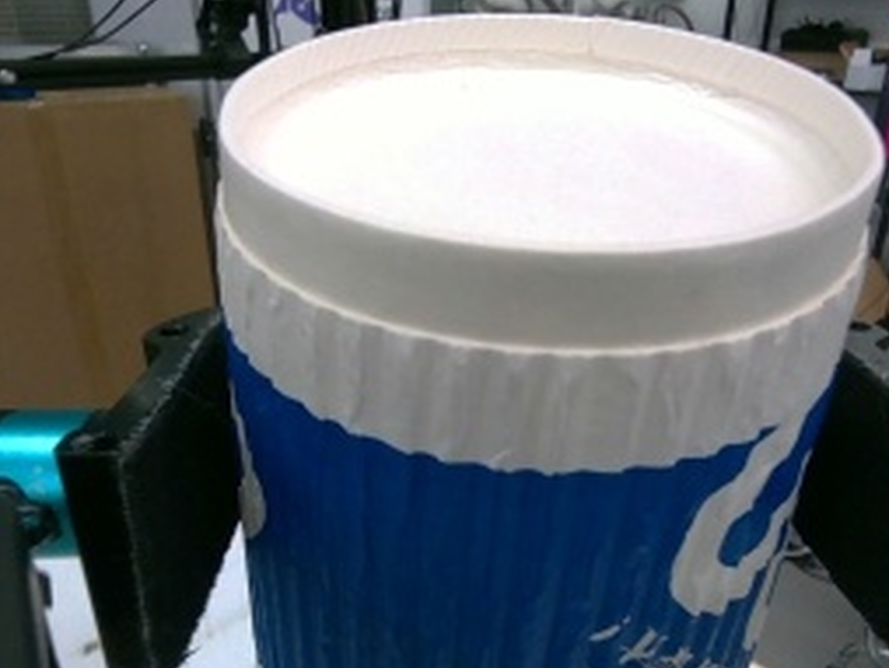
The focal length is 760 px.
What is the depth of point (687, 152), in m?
0.078
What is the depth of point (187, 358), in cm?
9.1
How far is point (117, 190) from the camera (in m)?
1.927
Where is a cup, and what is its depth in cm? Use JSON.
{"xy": [526, 501], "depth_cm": 6.7}
